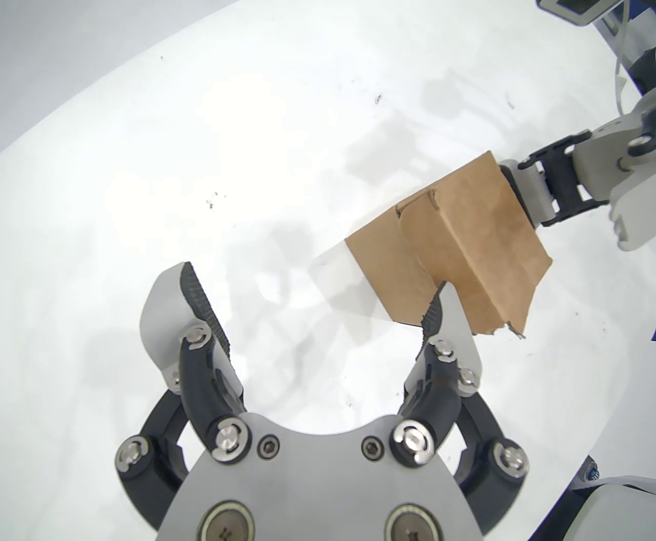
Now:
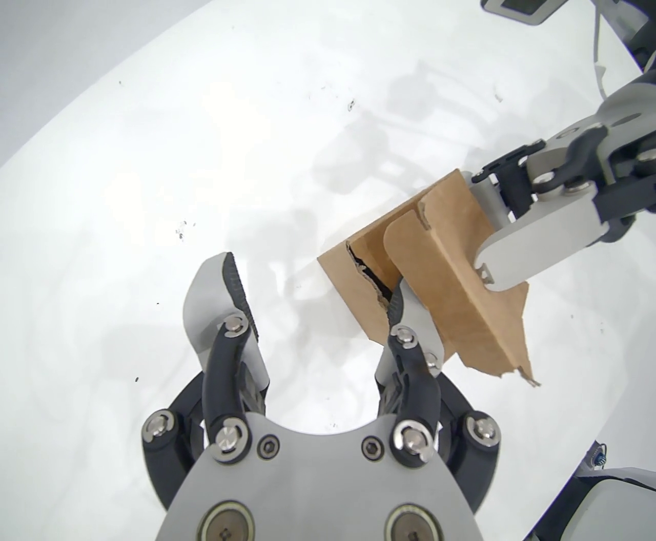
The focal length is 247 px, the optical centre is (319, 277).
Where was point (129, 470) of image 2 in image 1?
hidden
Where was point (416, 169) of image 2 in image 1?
[440, 167]
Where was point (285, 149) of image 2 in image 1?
[320, 136]
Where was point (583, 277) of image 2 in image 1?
[591, 280]
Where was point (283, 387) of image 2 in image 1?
[305, 361]
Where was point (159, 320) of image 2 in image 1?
hidden
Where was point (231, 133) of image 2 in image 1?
[271, 117]
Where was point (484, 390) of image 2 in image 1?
[497, 381]
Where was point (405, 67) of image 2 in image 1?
[432, 72]
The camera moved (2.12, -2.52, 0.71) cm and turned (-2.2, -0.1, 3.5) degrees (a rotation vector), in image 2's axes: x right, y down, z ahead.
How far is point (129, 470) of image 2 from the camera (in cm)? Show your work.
In image 1: hidden, so can't triangulate
Depth ≈ 16.7 cm
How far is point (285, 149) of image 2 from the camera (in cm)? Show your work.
In image 1: (320, 136)
Lens distortion: small
With the camera's turn undone = (320, 136) rotated by (2.2, 0.1, -3.5) degrees = (311, 123)
Disparity in x = 311 - 285 = 26 px
Pixels from centre = 311 - 319 = -8 px
Depth = (focal length · move right - pixels from centre · move ahead) / disparity = (247 · 2.12 - (-8) · 0.71) / 26 = (523.64 - (-5.68)) / 26 = 529.32 / 26 = 20.4 cm
